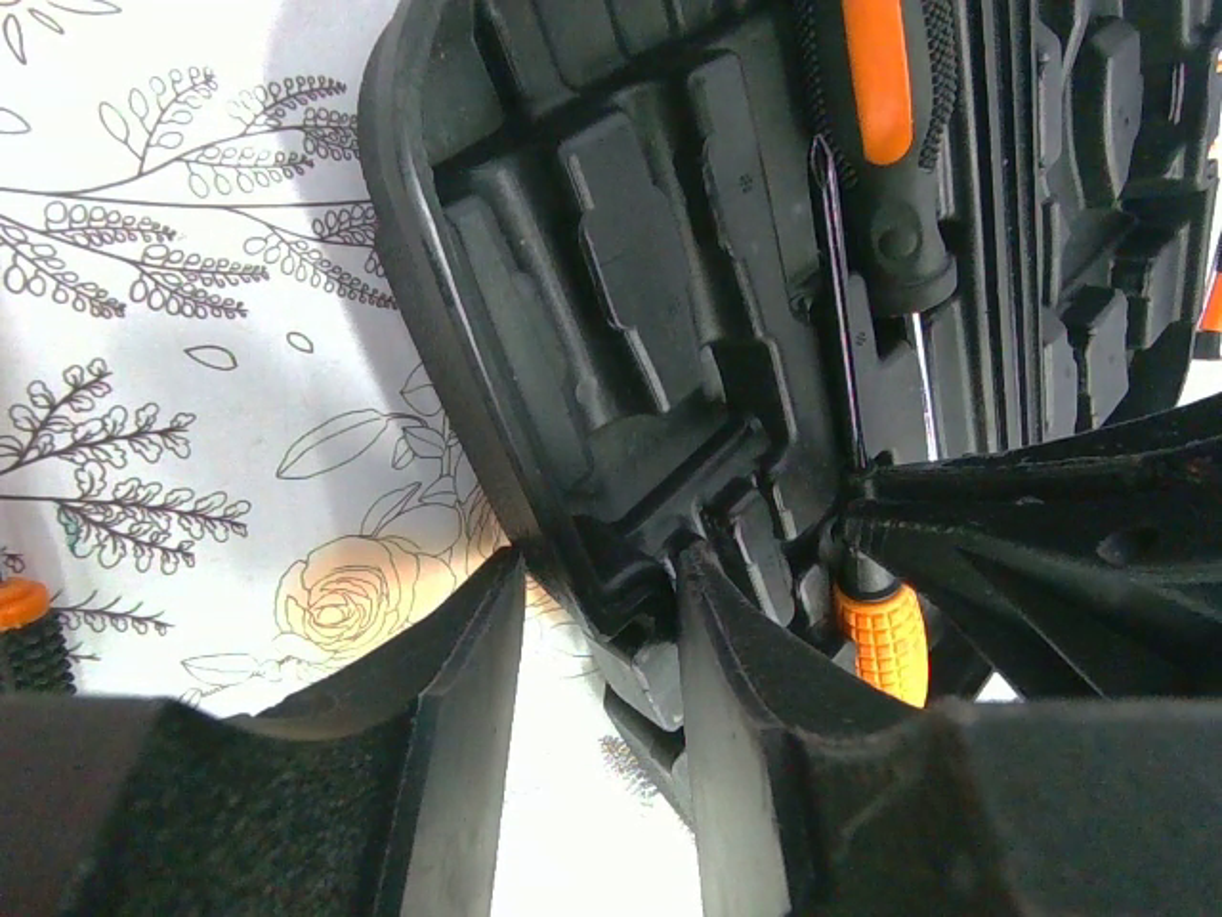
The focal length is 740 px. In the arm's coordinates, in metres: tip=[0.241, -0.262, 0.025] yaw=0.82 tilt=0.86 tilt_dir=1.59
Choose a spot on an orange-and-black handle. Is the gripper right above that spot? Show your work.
Orange-and-black handle: pixel (881, 62)
Spot straight below the gripper: (597, 561)
Error right in the picture: about 0.056 m
Error up in the picture: about 0.094 m
Picture right, in the arm's axes = (cos(yaw), sin(yaw)) = (cos(0.82), sin(0.82)) = (0.682, 0.731)
Picture up, in the arm's axes = (-sin(yaw), cos(yaw)) = (-0.731, 0.682)
Move = error right * picture right + error up * picture up = 0.056 * (0.682, 0.731) + 0.094 * (-0.731, 0.682) = (-0.031, 0.105) m
New position = tip + move = (0.241, -0.262) + (-0.031, 0.105) = (0.210, -0.157) m
Length of the move = sqrt((-0.031)^2 + 0.105^2) = 0.109 m
Lined up (within 0.02 m)? 0.109 >= 0.02, so no
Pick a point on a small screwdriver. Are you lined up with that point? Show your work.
Small screwdriver: pixel (881, 619)
Spot straight below the gripper: (597, 561)
Error right in the picture: about 0.091 m
Error up in the picture: about -0.040 m
Picture right, in the arm's axes = (cos(yaw), sin(yaw)) = (cos(0.82), sin(0.82)) = (0.682, 0.731)
Picture up, in the arm's axes = (-sin(yaw), cos(yaw)) = (-0.731, 0.682)
Move = error right * picture right + error up * picture up = 0.091 * (0.682, 0.731) + (-0.040) * (-0.731, 0.682) = (0.091, 0.039) m
New position = tip + move = (0.241, -0.262) + (0.091, 0.039) = (0.332, -0.223) m
Length of the move = sqrt(0.091^2 + 0.039^2) = 0.099 m
Lined up (within 0.02 m)? 0.099 >= 0.02, so no
